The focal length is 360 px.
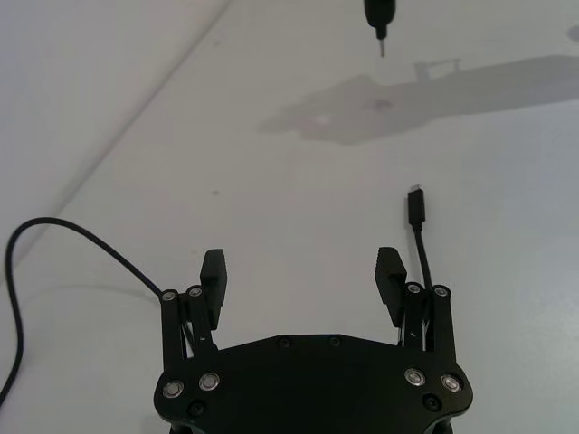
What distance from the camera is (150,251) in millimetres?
289

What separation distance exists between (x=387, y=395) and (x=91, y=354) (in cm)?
23.1

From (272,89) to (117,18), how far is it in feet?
0.700

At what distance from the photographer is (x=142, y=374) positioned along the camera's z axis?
23.1cm

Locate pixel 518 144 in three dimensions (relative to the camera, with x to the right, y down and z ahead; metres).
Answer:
(0.184, -0.060, 0.282)

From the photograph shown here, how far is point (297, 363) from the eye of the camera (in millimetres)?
105

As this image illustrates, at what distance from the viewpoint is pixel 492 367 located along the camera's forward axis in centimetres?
19.6

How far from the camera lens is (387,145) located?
30.9cm

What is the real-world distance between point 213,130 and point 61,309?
8.25 inches

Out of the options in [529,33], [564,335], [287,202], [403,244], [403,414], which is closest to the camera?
[403,414]

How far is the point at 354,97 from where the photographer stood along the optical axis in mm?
354

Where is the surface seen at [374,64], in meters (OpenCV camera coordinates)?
(0.091, -0.163, 0.375)

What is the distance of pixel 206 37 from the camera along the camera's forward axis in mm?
497

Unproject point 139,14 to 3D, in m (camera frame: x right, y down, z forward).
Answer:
(-0.188, -0.257, 0.444)

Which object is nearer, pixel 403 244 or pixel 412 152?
pixel 403 244

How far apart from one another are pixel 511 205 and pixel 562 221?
32 mm

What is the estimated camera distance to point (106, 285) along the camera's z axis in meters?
0.279

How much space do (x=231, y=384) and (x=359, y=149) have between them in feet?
0.818

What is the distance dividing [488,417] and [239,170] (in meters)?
0.251

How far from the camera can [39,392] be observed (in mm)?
246

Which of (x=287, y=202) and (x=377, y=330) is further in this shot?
(x=287, y=202)

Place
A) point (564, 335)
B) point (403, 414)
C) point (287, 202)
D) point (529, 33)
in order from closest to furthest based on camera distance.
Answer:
point (403, 414)
point (564, 335)
point (287, 202)
point (529, 33)

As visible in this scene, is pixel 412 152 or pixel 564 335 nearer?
pixel 564 335
